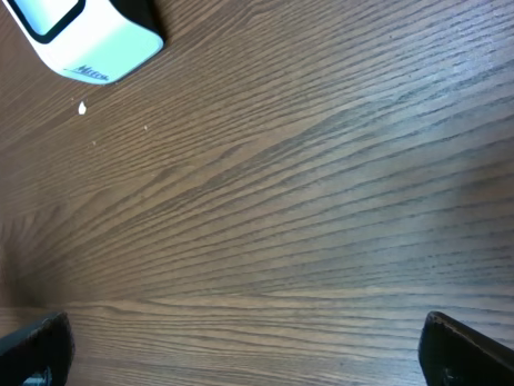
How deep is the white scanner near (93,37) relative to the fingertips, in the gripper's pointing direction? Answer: About 21.2 cm, forward only.
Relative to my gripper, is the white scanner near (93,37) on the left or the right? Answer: Hmm, left.
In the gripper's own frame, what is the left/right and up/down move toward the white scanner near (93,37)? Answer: Go 11.1 cm left and 7.0 cm up.
